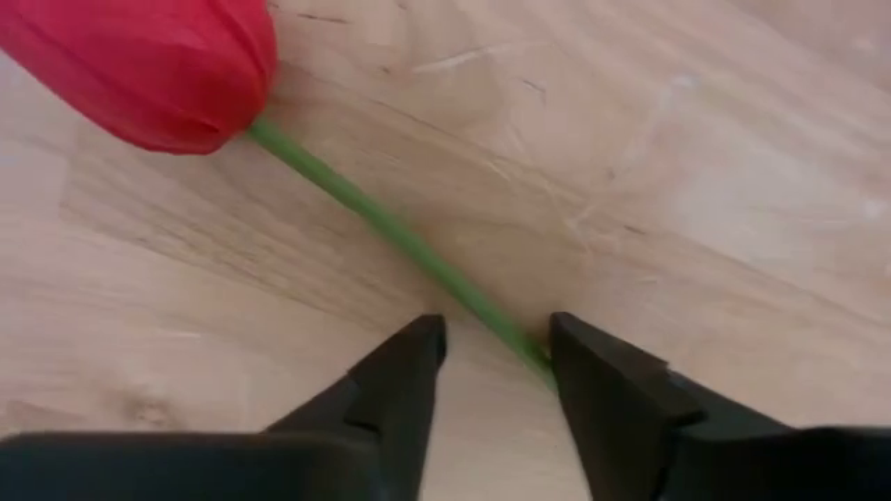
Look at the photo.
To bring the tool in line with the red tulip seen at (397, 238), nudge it left.
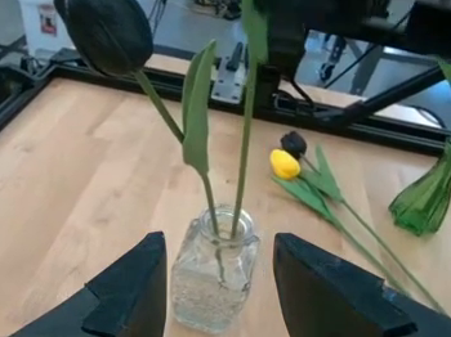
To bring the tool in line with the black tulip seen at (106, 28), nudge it left.
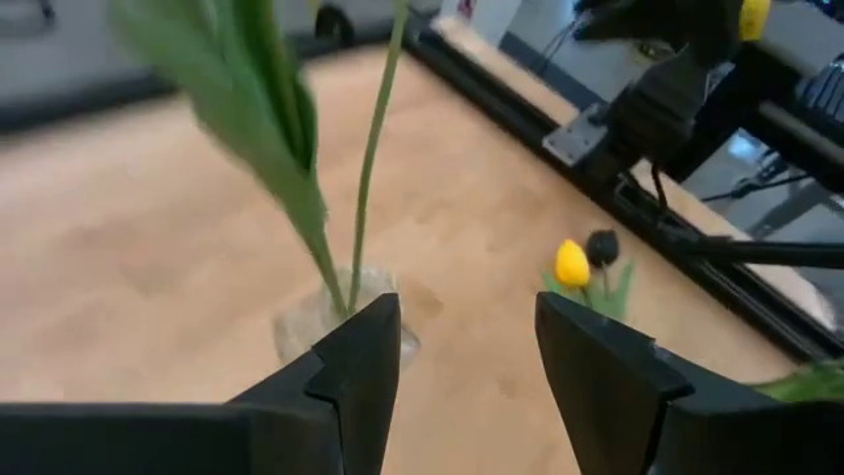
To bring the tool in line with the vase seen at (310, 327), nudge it left.
